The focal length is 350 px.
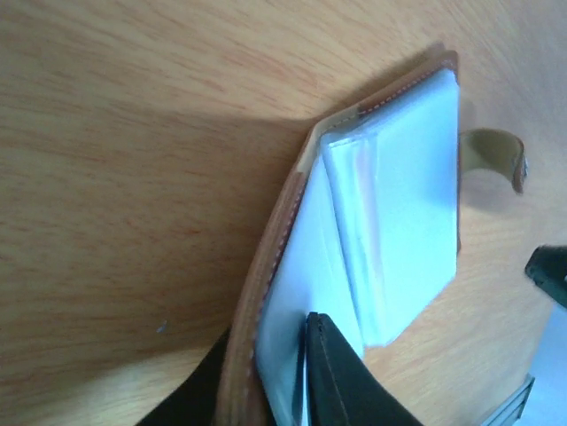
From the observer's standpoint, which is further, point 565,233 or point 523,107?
point 565,233

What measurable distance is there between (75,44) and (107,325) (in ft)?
0.200

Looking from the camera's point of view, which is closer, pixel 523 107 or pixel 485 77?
pixel 485 77

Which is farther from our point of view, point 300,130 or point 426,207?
point 426,207

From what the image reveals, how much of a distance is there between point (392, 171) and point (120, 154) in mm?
81

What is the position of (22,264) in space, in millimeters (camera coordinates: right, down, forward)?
(-51, 11, 68)

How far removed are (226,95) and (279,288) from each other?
0.049 m

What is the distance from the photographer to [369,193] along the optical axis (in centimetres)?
10.7

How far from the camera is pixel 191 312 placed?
9.7 centimetres

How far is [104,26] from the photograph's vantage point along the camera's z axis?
6.5 centimetres

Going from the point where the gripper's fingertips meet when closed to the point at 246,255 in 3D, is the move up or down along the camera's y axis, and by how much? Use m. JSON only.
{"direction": "up", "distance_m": 0.021}

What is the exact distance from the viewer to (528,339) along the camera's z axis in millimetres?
441

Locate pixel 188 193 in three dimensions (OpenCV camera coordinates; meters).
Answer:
(-0.023, -0.004, 0.086)

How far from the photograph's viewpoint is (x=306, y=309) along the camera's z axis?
0.308ft

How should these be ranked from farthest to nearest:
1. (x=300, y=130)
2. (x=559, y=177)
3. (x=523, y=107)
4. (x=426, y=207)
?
(x=559, y=177) → (x=523, y=107) → (x=426, y=207) → (x=300, y=130)

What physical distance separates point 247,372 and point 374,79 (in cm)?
10.0

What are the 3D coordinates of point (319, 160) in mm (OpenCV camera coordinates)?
(11, -14, 96)

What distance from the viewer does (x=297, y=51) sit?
95mm

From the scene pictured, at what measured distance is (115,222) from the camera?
0.077m

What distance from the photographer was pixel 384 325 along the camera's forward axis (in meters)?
0.134

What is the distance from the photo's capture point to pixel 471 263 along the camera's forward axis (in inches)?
8.98

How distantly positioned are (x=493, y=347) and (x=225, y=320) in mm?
336

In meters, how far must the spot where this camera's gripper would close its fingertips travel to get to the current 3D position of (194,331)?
0.026

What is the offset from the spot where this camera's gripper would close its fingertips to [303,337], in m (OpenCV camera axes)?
(0.005, -0.002, -0.010)

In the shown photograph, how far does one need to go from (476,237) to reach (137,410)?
210mm

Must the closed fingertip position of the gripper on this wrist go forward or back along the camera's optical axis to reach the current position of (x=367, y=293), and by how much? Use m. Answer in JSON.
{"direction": "forward", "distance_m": 0.026}

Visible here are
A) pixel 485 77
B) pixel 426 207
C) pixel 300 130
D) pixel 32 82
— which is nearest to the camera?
pixel 32 82
